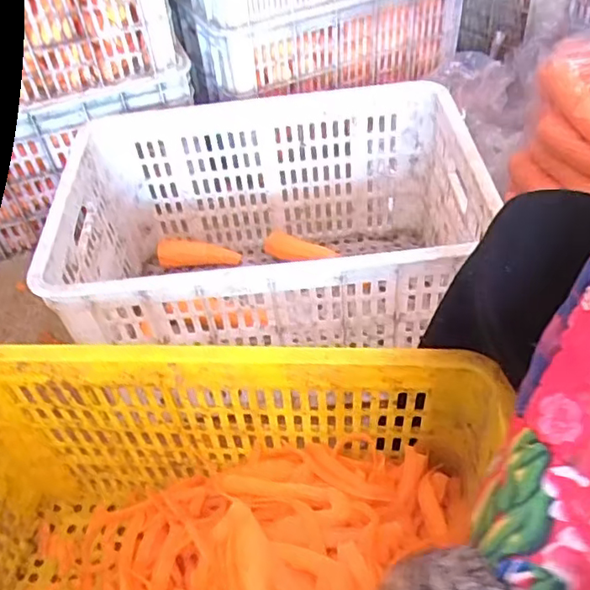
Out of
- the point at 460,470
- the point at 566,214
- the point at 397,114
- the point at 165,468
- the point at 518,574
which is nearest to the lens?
the point at 518,574

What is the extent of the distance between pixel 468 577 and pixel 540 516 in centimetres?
4.9

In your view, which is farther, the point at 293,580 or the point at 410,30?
the point at 410,30

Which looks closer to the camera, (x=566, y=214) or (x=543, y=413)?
(x=543, y=413)

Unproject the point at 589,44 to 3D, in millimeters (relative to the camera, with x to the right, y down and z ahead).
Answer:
(426, -363, 848)

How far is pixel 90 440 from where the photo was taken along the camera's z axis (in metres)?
0.64

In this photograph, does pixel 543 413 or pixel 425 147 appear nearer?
pixel 543 413

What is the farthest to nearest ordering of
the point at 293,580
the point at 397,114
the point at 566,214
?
the point at 397,114, the point at 293,580, the point at 566,214

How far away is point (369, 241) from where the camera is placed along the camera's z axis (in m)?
1.01

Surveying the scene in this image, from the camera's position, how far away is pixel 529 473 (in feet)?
0.91

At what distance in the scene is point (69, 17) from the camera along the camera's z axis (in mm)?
816

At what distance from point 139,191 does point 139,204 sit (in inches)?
0.97

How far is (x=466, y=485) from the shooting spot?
0.58 metres

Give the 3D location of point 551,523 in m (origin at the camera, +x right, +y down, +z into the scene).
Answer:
(0.117, 0.104, 0.266)

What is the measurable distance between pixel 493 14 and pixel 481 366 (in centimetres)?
99.2

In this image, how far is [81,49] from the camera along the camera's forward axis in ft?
2.80

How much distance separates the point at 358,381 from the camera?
1.700ft

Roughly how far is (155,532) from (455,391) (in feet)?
1.23

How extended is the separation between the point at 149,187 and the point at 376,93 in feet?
1.22

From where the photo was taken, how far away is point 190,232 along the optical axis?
0.98m

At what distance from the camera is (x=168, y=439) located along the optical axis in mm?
622

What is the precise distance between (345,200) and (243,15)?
0.33 metres

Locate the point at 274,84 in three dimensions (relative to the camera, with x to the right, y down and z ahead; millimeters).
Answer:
(-37, -375, 1043)
